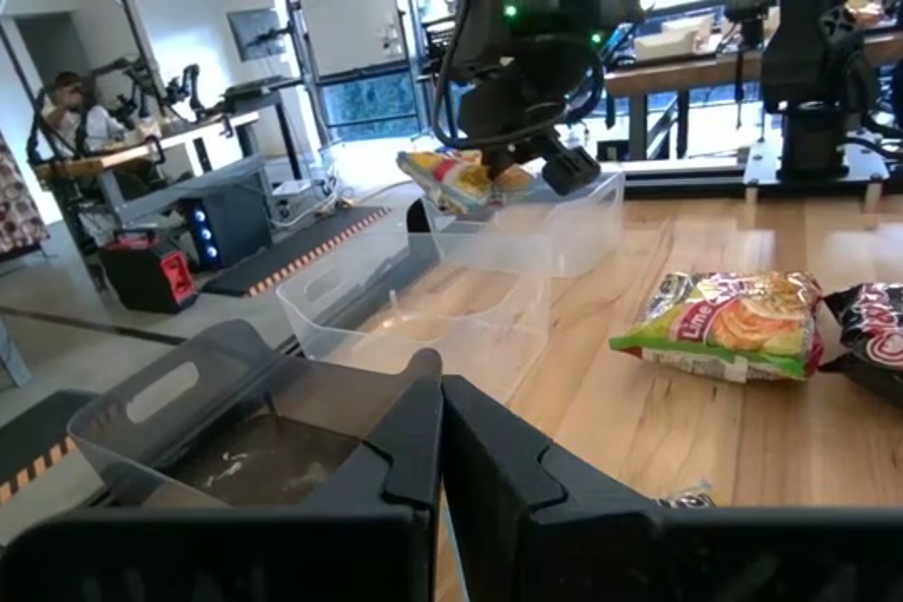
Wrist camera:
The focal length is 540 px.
If the Lime Chili Shrimp packet at (724, 326) were shoved straight away from the dark packet at (873, 308), which way would it slide in the camera's view, left or right?
Left

After rotating the image 360 degrees, does the dark packet at (873, 308) appear to the left of the Lime Chili Shrimp packet at (724, 326)?
No

